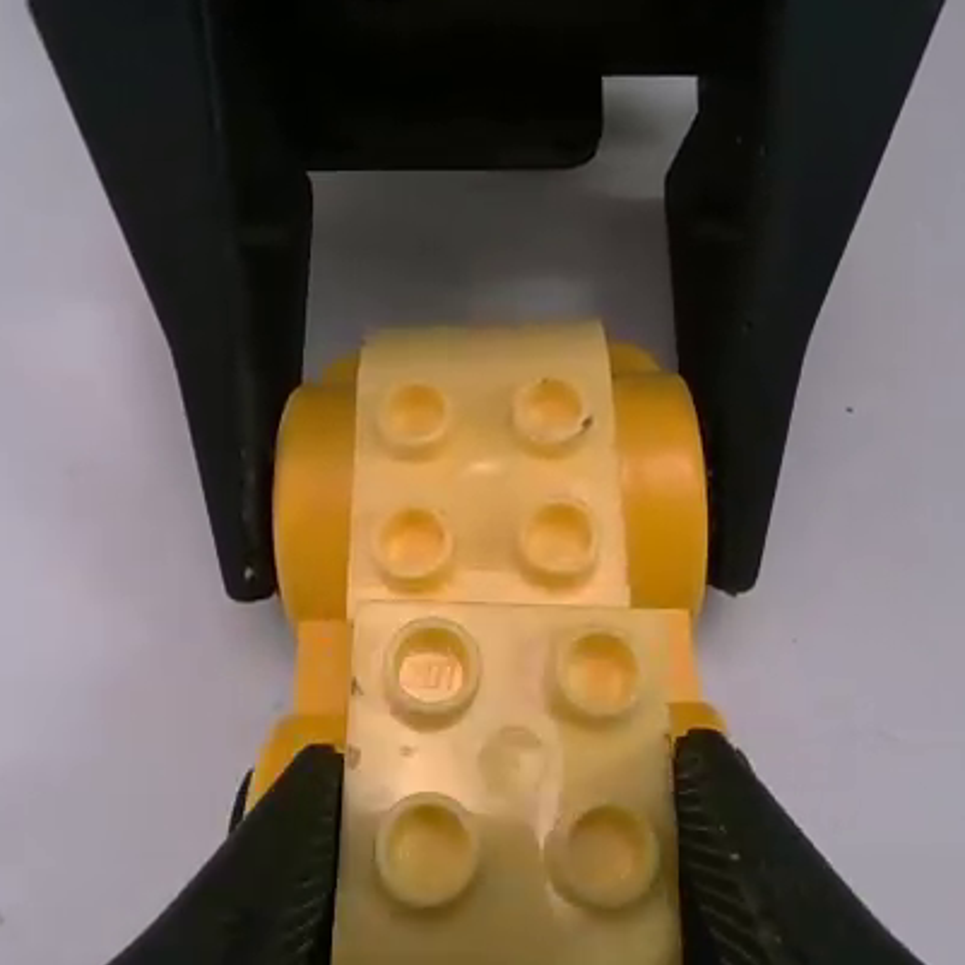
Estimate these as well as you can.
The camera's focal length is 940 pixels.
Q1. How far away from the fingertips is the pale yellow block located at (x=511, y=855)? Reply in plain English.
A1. Distance is 11 mm.

